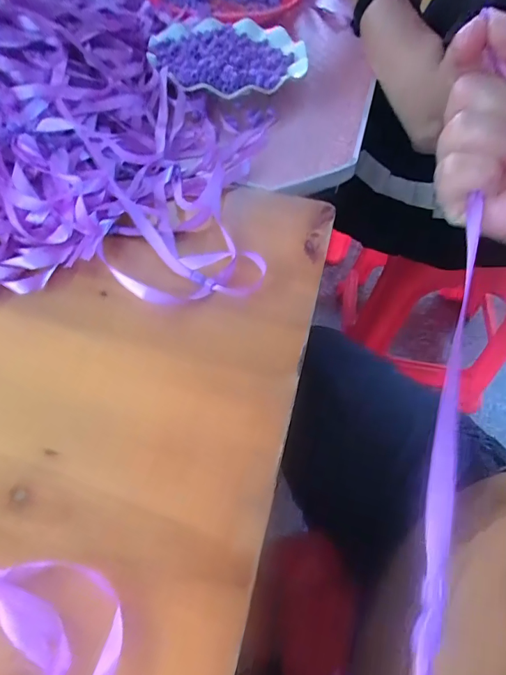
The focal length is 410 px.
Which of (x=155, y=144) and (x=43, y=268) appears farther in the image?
(x=155, y=144)

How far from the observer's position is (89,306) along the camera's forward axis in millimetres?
293

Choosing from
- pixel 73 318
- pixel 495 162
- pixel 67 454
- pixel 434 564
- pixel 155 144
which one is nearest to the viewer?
pixel 434 564

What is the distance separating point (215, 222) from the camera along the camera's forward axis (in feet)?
1.112

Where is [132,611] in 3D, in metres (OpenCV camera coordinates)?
(-0.057, 0.130, 0.195)

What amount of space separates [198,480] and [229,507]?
0.075 ft

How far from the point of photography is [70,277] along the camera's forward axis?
1.013 ft

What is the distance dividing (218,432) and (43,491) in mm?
100

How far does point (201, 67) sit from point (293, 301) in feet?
1.033

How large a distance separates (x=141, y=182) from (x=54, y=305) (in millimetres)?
147

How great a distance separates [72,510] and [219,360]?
0.393 ft

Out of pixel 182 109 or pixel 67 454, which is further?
pixel 182 109

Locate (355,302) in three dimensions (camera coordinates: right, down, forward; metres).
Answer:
(0.322, -0.111, 1.295)

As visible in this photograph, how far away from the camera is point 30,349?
10.61 inches

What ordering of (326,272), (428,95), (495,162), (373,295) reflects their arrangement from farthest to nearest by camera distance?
(326,272) → (373,295) → (428,95) → (495,162)

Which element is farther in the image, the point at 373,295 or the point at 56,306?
the point at 373,295

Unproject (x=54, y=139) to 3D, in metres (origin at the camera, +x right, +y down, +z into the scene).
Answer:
(-0.168, -0.167, 0.347)

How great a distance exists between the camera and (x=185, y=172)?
1.260 ft

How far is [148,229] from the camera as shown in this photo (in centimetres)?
32.8

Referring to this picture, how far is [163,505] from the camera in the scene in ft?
0.723

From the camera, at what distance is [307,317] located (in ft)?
0.966

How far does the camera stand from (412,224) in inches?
25.49

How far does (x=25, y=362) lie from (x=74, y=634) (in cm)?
15.6
